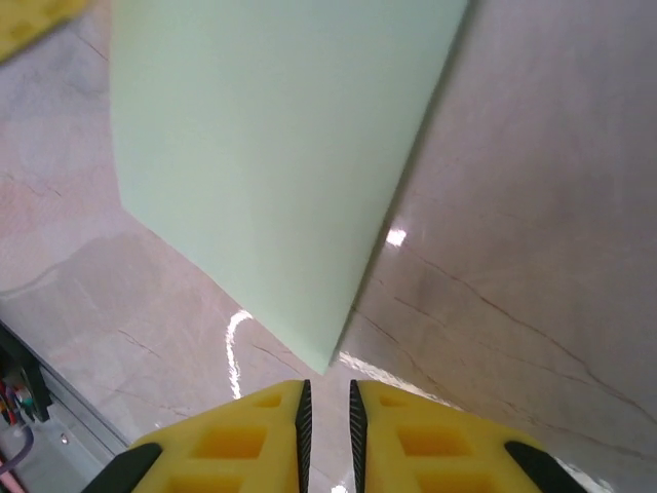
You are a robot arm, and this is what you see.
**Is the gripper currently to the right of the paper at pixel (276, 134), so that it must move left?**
yes

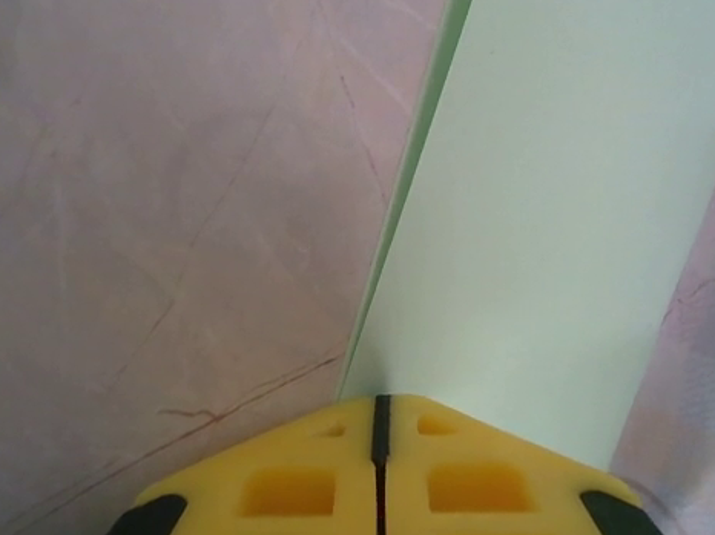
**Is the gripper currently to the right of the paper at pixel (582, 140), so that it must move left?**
no

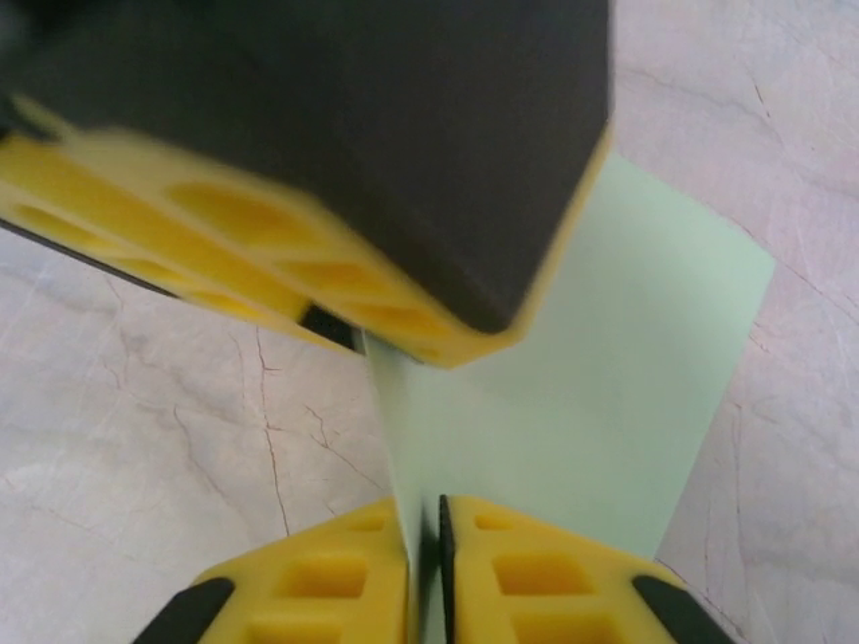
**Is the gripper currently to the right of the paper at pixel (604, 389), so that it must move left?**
no

